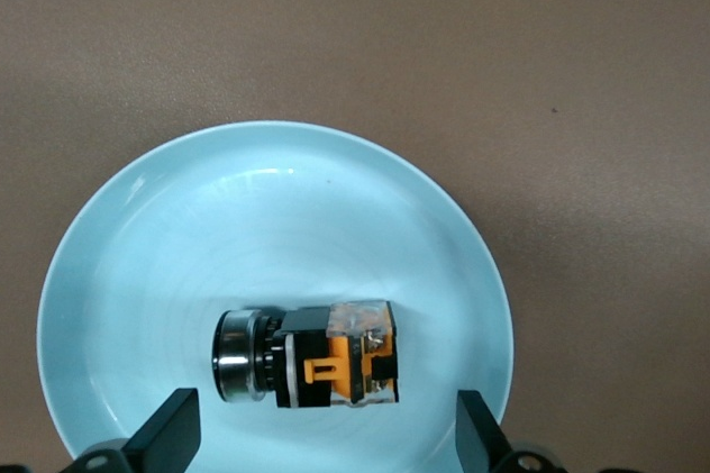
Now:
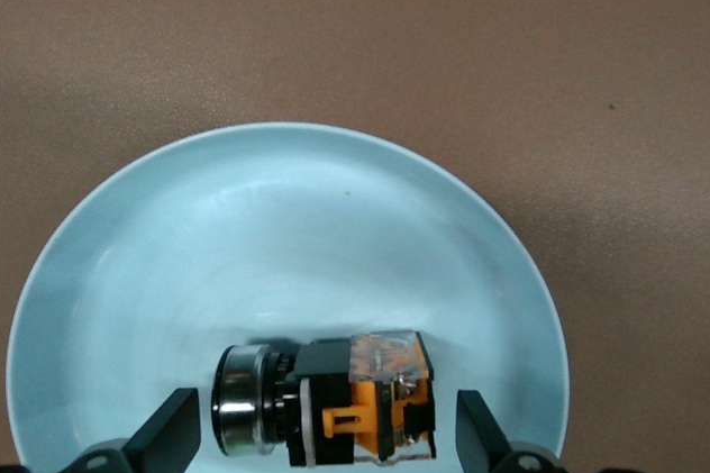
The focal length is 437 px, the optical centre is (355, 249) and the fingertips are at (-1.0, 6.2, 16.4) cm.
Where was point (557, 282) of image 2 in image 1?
[508, 260]
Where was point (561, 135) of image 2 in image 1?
[511, 133]
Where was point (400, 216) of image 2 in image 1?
[374, 202]
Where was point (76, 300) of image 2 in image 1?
[95, 275]
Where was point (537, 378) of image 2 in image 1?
[486, 340]
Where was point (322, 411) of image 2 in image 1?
[303, 361]
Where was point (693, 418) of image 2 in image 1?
[625, 380]
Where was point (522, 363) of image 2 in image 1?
[474, 327]
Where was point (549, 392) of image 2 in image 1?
[496, 353]
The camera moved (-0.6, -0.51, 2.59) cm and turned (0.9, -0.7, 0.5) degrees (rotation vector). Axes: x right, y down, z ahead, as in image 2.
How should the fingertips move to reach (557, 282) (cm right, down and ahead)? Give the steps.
Match in image 1: (508, 260)
Lens distortion: small
Corrected for the turn = (508, 260) rotated by (-0.9, 0.7, -0.5) degrees = (514, 266)
Shift in x = 514 - 557 = -43 px
Pixels from centre = 514 - 355 = 159 px
Depth = (focal length * move right - pixels from centre * move ahead) / shift = (437 * (-0.6) - 159 * 2.59) / (-43) = (-262.2 - 411.81) / (-43) = -674.01 / (-43) = 15.7 cm
Right of the camera = (x - centre x) * depth / focal length = (557 - 355) * 15.7 / 437 = 7.3 cm
Down from the camera = (y - centre y) * depth / focal length = (282 - 249) * 15.7 / 437 = 1.2 cm
Offset = (right, down, depth) - fingertips = (7.3, 1.2, 15.7) - (-1.0, 6.2, 16.4) = (8.3, -5.0, -0.7) cm
If I closed now, would that point be between the fingertips? no
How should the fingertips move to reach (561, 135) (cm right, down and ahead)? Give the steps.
Match in image 1: (511, 133)
Lens distortion: small
Corrected for the turn = (511, 133) rotated by (-0.9, 0.7, -0.5) degrees = (515, 138)
Shift in x = 515 - 561 = -46 px
Pixels from centre = 515 - 355 = 160 px
Depth = (focal length * move right - pixels from centre * move ahead) / shift = (437 * (-0.6) - 160 * 2.59) / (-46) = (-262.2 - 414.4) / (-46) = -676.6 / (-46) = 14.7 cm
Right of the camera = (x - centre x) * depth / focal length = (561 - 355) * 14.7 / 437 = 6.9 cm
Down from the camera = (y - centre y) * depth / focal length = (135 - 249) * 14.7 / 437 = -3.8 cm
Offset = (right, down, depth) - fingertips = (6.9, -3.8, 14.7) - (-1.0, 6.2, 16.4) = (7.9, -10.0, -1.7) cm
If I closed now, would that point be between the fingertips? no
